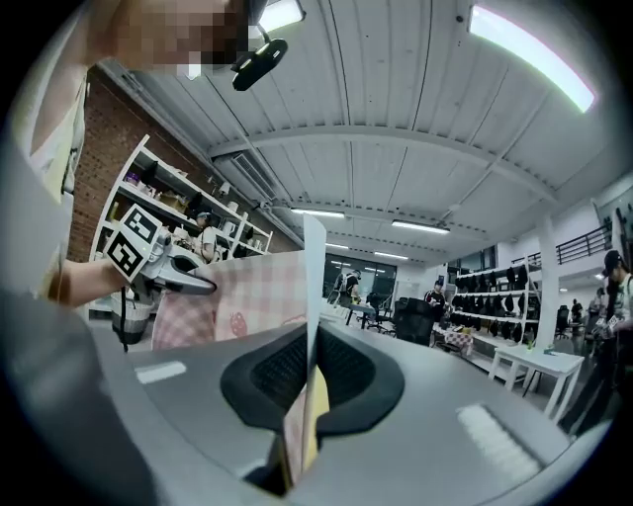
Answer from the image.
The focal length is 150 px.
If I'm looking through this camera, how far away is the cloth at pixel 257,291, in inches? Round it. Estimated at 9 inches.
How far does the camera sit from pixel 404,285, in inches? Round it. Around 170 inches.
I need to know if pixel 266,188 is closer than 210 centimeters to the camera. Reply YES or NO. NO
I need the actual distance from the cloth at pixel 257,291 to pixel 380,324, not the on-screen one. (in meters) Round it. approx 5.02 meters
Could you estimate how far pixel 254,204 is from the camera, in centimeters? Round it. I'd estimate 346 centimeters.
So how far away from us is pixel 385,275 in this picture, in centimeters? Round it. Roughly 457 centimeters from the viewpoint.
